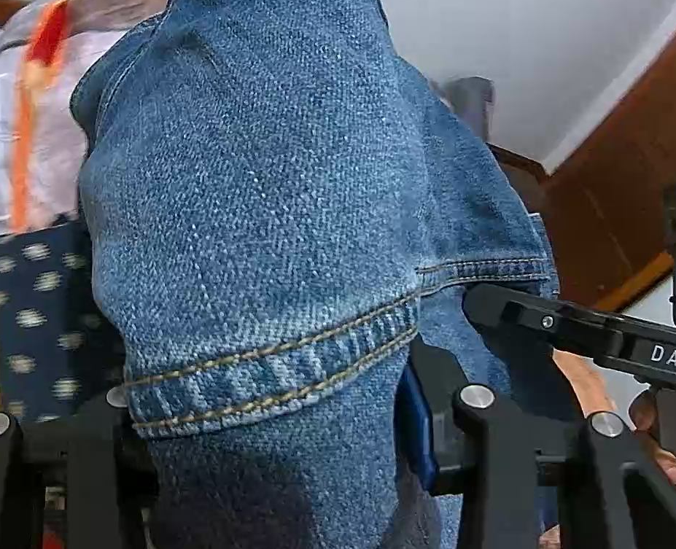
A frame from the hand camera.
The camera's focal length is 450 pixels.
Q: Tell me how far into the scene pixel <554, 133> sits, measured from the camera.
a: 353.4 centimeters
b: 203.8 centimeters
A: b: 203.8 centimeters
Q: Please tell me the depth of pixel <327, 148> as seen from the camera.
a: 38.5 centimeters
b: 10.0 centimeters
c: 19.6 centimeters
d: 75.8 centimeters
A: b: 10.0 centimeters
Q: Taking 30 centimeters as the threshold, is pixel <507, 254> beyond it from the camera?
a: Yes
b: No
A: b: No
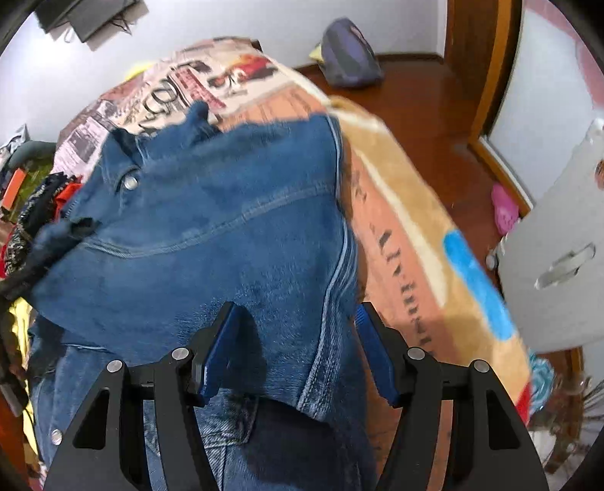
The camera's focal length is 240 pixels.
Q: Tell me how far into the scene pixel <165, 118> sits, measured from the camera.
a: 61.2 centimeters
b: 31.2 centimeters
c: 120.1 centimeters
A: b: 31.2 centimeters
Q: Please tell me the depth of pixel <119, 106> as seen from the camera.
a: 45.1 centimeters
b: 26.2 centimeters
A: a: 45.1 centimeters
Q: Taking 10 centimeters as the threshold, is pixel <199, 156> beyond it from the camera?
a: Yes
b: No
A: a: Yes
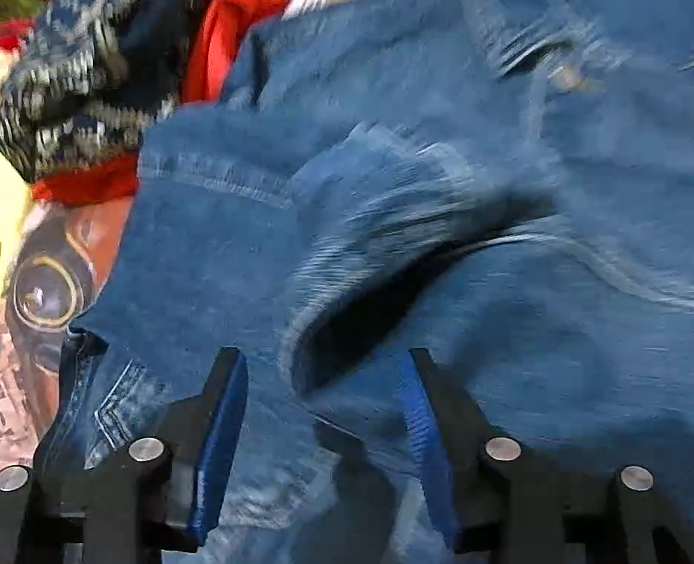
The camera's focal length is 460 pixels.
Q: Tell me how far into the scene pixel <288, 335> sits, measured from the camera.
a: 12.6 centimeters
b: 48.9 centimeters
c: 24.8 centimeters
d: 6.4 centimeters
A: a: 12.6 centimeters
Q: Please tell me the depth of pixel <397, 13> as seen from the camera.
a: 23.2 centimeters
b: 40.4 centimeters
A: a: 23.2 centimeters
Q: Taking 40 centimeters as the threshold, is pixel <504, 69> beyond it from the camera?
a: Yes
b: No
A: b: No
